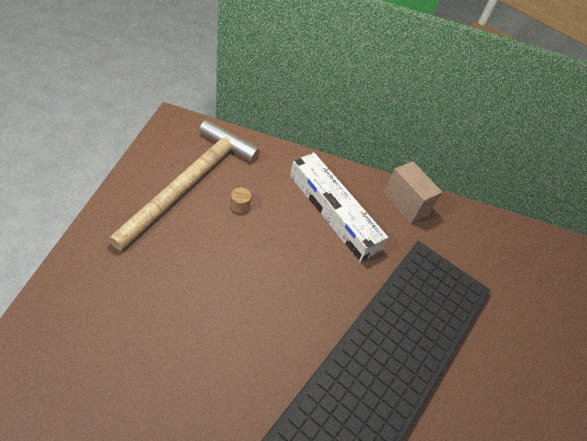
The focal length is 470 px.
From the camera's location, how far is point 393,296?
674 mm

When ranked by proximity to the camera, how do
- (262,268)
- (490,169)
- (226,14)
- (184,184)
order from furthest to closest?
(490,169), (226,14), (184,184), (262,268)

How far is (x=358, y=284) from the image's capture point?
2.288 feet

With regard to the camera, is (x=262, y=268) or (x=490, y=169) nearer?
(x=262, y=268)

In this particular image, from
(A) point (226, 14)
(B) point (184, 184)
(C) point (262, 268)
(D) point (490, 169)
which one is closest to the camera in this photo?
(C) point (262, 268)

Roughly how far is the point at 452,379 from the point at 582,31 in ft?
4.513

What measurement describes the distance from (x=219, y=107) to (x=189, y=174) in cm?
55.3

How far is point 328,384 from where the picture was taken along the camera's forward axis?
58.4 cm

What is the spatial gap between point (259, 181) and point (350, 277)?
8.87 inches

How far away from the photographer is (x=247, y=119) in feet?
4.103

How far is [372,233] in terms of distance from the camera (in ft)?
2.322

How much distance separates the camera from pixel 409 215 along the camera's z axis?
0.777 metres

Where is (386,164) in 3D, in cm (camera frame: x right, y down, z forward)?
(24.5, -14.6, 123.3)

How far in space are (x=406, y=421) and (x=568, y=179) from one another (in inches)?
32.14

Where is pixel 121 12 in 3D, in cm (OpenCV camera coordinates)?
(-80.0, -96.6, 217.6)

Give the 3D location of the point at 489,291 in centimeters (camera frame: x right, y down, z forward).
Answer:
(29.7, 10.8, 71.1)

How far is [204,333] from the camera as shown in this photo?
0.617 m

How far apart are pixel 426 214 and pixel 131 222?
474 mm

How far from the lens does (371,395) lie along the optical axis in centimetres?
58.4

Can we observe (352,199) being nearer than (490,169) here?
Yes

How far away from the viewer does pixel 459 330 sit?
661 mm

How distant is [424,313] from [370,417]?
0.559 ft
